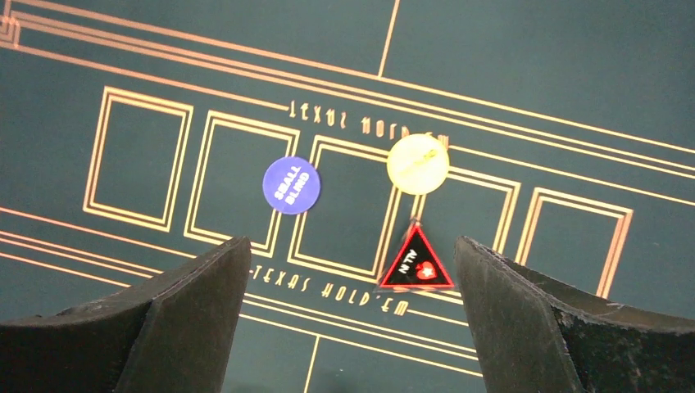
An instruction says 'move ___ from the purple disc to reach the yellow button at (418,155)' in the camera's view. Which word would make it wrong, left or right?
left
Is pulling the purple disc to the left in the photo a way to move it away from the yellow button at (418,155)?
yes
